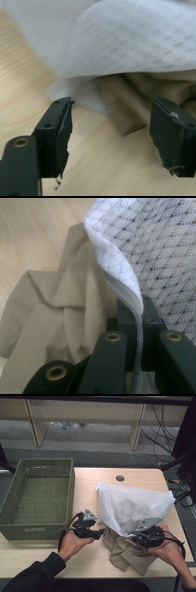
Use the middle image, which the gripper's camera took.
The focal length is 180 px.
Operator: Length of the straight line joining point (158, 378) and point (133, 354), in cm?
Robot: 1.4 centimetres.
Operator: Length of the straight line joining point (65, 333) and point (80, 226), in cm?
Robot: 12.2 centimetres.
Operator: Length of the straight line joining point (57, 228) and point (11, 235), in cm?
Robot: 5.0 centimetres.
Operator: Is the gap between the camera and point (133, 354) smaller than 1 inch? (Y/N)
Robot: N.
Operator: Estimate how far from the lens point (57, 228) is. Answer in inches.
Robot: 8.2 inches.
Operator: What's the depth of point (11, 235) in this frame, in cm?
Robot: 20.6 centimetres.
